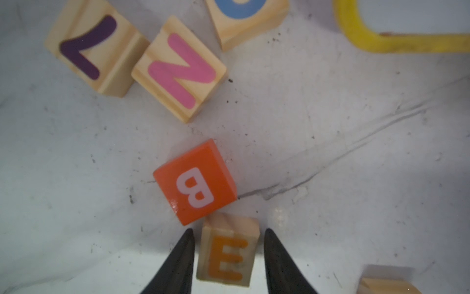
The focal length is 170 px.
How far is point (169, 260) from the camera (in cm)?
7.2
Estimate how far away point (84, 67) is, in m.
0.068
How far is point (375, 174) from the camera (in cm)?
9.2
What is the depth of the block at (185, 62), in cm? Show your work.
True size ≈ 2.9 cm
Edges: (155, 97), (203, 43)
Size in pixels = √((203 − 155)² + (97 − 43)²) = 72 px
Depth = focal length × true size ÷ size in pixels = 170 × 2.9 ÷ 72 = 6.8 cm
